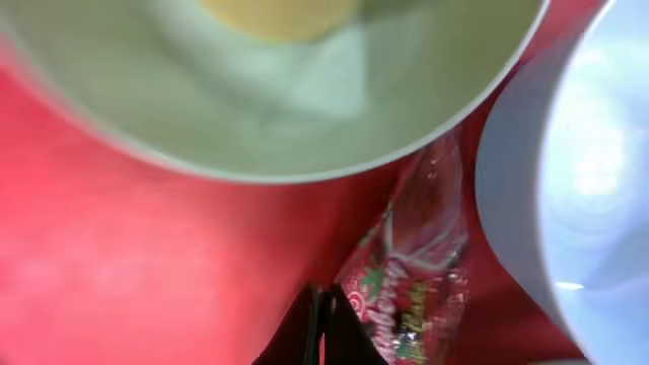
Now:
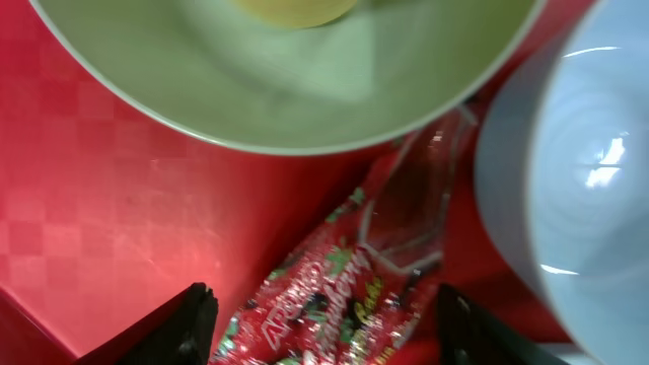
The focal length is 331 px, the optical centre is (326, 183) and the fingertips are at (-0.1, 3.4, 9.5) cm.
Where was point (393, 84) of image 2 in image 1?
[387, 96]
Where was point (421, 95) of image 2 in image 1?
[420, 110]
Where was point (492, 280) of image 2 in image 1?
[498, 296]
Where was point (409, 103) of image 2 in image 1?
[405, 116]
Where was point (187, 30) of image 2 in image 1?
[172, 50]
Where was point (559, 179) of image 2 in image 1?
[565, 191]
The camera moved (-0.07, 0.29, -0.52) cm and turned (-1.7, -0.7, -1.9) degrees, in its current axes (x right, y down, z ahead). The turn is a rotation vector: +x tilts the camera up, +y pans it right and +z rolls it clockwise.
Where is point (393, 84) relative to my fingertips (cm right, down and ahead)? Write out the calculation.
In image 1: (387, 96)
Lens distortion: small
Corrected for the turn = (387, 96) rotated by (1.7, 0.7, 1.9) degrees = (395, 87)
Parallax in y = 87 - 84 = 3 px, too small to triangulate
Depth: about 10.8 cm
Right of the camera = (x - centre x) * depth / focal length = (393 - 326) * 10.8 / 331 = 2.2 cm
Down from the camera = (y - centre y) * depth / focal length = (84 - 183) * 10.8 / 331 = -3.2 cm
From the fingertips = (right, down, depth) - fingertips = (2.2, -3.2, 10.8) - (-0.1, 3.4, 9.5) = (2.3, -6.6, 1.3) cm
Would closing now pinch that exact spot? no
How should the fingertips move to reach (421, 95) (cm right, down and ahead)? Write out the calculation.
In image 1: (420, 110)
Lens distortion: small
Corrected for the turn = (420, 110) rotated by (1.7, 0.7, 1.9) degrees = (428, 103)
Parallax in y = 103 - 95 = 8 px, too small to triangulate
Depth: about 8.5 cm
Right of the camera = (x - centre x) * depth / focal length = (421 - 326) * 8.5 / 331 = 2.4 cm
Down from the camera = (y - centre y) * depth / focal length = (95 - 183) * 8.5 / 331 = -2.3 cm
From the fingertips = (right, down, depth) - fingertips = (2.4, -2.3, 8.5) - (-0.1, 3.4, 9.5) = (2.5, -5.7, -1.0) cm
Would closing now pinch that exact spot? no
